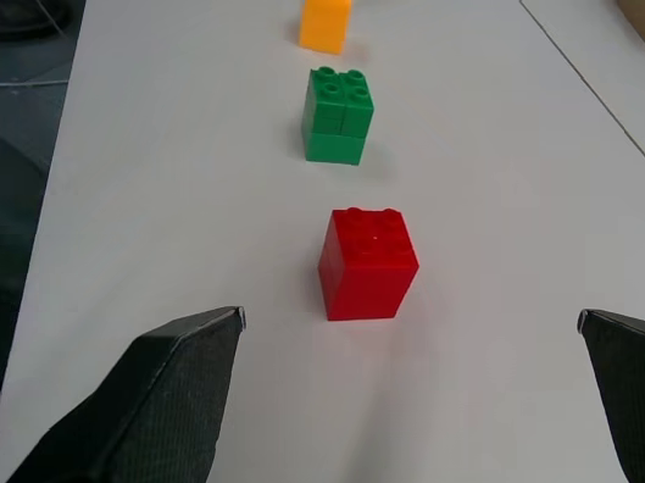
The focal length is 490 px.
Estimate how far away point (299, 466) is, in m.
0.164
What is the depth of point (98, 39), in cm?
27.9
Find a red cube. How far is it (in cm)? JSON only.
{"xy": [370, 265], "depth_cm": 18.1}
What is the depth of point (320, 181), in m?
0.256
